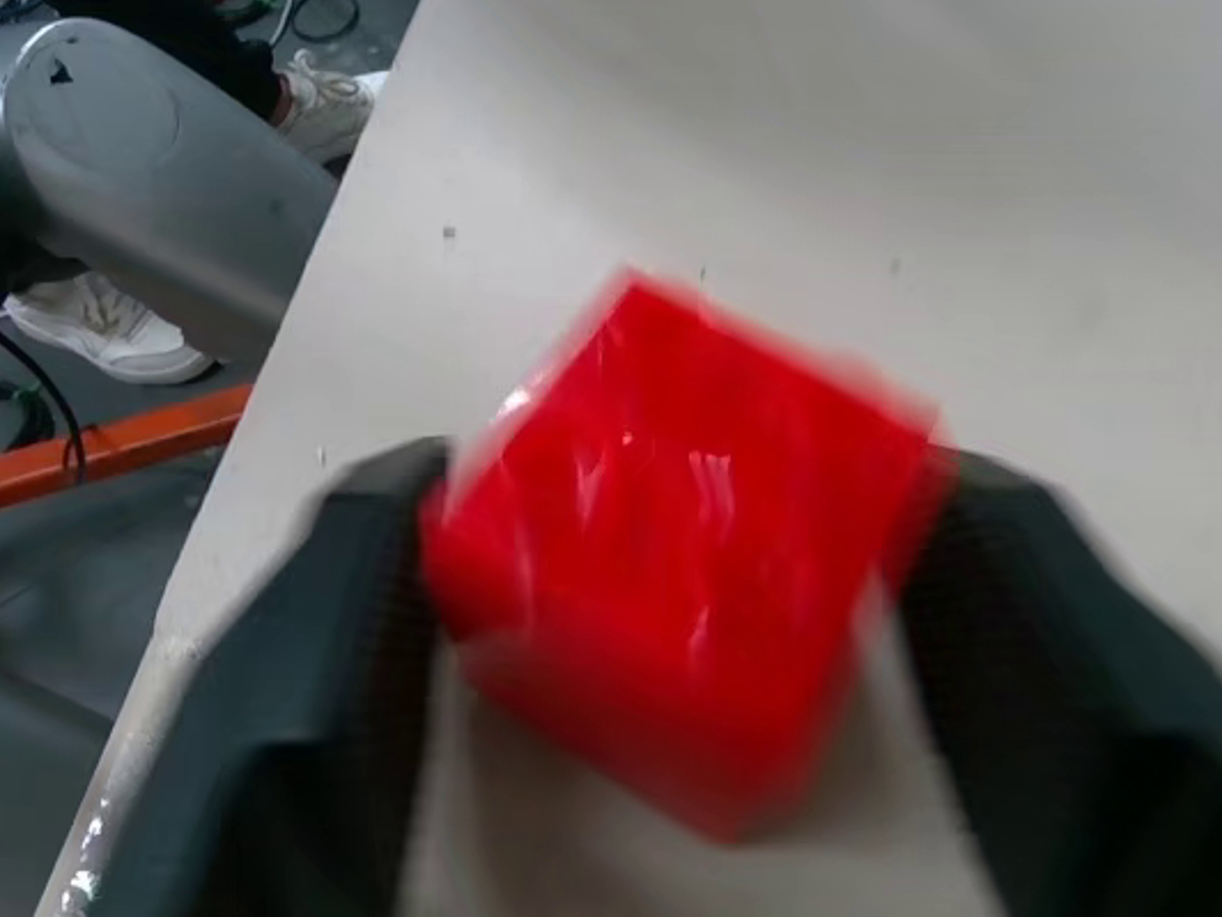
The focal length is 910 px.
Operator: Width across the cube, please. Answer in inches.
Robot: 1.3 in
